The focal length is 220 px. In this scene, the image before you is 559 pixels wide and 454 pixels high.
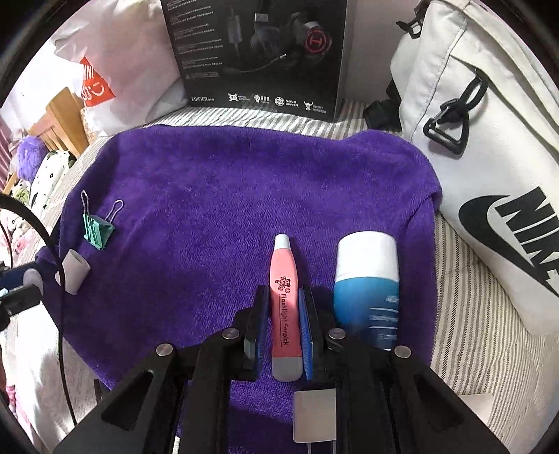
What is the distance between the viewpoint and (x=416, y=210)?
12.5 cm

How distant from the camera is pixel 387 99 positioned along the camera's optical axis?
22.9 centimetres

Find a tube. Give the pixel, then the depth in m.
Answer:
[367, 279], 0.097 m

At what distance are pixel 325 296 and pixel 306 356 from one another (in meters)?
0.056

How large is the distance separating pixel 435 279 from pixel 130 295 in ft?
0.676

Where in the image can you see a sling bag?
(489, 147)

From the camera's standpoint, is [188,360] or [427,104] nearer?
[188,360]

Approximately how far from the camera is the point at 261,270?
0.451ft

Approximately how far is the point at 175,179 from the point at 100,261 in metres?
0.107

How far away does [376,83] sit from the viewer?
220 millimetres

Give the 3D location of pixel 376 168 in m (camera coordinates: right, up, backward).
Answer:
(0.069, 0.051, -0.143)

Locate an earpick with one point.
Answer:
(284, 307)

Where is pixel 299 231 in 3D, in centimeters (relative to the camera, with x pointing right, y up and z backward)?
(1.1, 0.5, -14.9)

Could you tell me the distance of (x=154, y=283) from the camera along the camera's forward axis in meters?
0.134

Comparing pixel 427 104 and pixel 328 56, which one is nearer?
pixel 427 104

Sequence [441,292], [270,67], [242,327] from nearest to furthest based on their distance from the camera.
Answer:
[242,327] < [441,292] < [270,67]

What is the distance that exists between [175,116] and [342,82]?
0.764 feet

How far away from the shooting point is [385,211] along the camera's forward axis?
0.145 metres

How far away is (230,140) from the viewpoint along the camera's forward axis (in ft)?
0.536

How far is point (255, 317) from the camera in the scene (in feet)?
0.291
